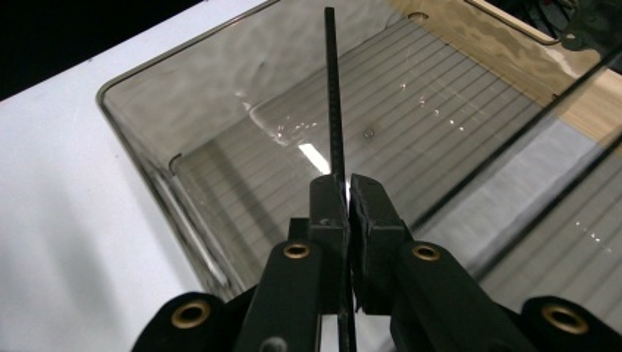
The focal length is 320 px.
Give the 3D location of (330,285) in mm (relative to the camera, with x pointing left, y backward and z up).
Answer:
(-5, -76, -26)

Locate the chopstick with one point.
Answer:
[333, 94]

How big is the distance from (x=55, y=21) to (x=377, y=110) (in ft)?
1.131

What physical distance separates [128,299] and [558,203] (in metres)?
0.269

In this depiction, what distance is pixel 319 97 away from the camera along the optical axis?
248 millimetres

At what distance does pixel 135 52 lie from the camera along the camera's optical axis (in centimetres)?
29.4

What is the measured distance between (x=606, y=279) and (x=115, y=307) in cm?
28.1

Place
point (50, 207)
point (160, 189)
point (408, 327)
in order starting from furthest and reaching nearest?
point (50, 207), point (160, 189), point (408, 327)

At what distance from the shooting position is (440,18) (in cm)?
27.2

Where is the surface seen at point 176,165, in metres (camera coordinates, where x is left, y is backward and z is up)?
(0.096, -0.228, 0.008)

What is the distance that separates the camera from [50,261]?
20.6cm

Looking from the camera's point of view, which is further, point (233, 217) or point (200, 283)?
point (233, 217)

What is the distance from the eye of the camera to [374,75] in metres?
0.255

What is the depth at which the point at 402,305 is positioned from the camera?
70mm

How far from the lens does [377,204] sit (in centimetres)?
8.2

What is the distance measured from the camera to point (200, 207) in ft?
0.703

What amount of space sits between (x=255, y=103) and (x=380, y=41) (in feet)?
0.395

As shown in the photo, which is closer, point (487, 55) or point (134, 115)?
point (134, 115)
